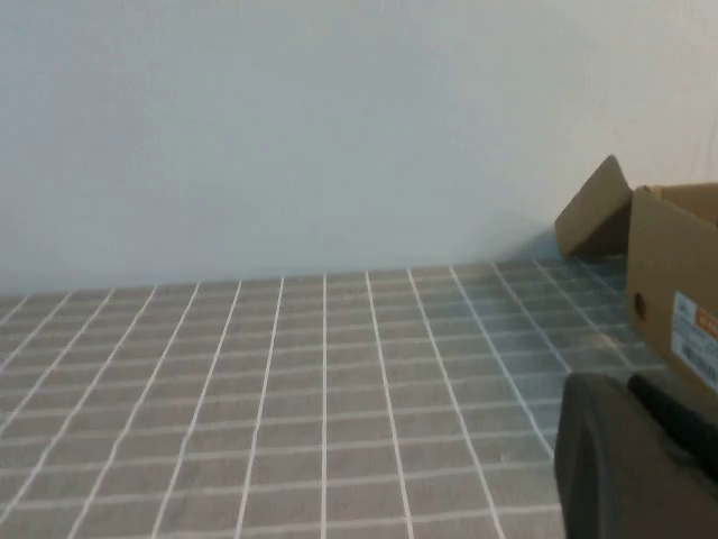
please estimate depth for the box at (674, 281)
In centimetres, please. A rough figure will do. Around 51 cm.
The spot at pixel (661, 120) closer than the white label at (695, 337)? nope
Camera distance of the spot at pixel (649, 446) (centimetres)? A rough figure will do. 9 cm or so.
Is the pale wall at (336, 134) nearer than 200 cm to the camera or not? yep
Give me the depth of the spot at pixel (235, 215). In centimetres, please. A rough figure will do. I'd estimate 75 cm.
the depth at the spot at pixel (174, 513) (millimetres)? It's 407 mm away.
